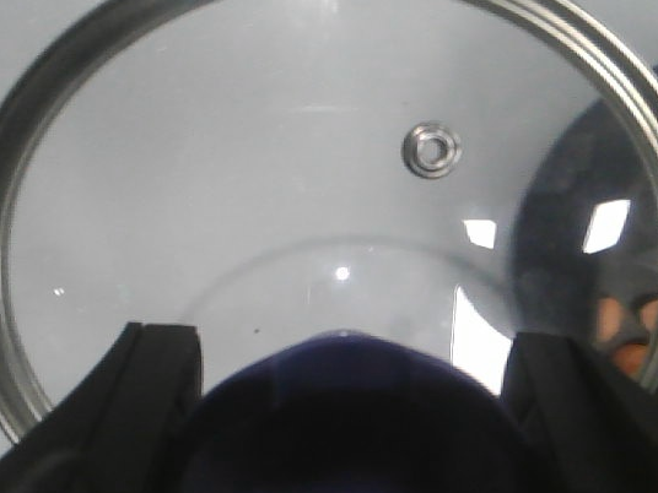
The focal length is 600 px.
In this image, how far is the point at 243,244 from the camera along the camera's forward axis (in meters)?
0.26

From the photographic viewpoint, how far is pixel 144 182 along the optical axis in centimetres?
25.7

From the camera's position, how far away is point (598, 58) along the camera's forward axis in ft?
0.49

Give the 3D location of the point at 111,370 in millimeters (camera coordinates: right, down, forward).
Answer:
(-34, 19, 95)

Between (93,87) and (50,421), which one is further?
(93,87)

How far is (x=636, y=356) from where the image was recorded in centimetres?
16.9

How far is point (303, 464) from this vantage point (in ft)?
0.30

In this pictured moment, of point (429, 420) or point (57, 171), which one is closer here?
point (429, 420)

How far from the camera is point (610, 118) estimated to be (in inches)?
6.04

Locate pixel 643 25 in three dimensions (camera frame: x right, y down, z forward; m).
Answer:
(0.141, -0.100, 0.266)

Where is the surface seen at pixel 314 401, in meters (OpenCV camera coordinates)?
(-0.002, 0.023, 0.090)

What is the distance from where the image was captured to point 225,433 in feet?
0.30

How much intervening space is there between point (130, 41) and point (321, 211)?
0.419 ft

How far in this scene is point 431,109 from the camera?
26.1 cm

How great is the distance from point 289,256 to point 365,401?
17.6cm

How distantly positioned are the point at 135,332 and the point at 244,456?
0.03 meters

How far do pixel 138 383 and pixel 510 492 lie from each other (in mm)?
59

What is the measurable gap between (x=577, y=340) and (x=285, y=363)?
5.1 centimetres

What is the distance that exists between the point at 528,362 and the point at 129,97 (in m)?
0.21

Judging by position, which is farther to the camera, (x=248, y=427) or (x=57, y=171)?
(x=57, y=171)

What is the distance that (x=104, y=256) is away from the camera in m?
0.26
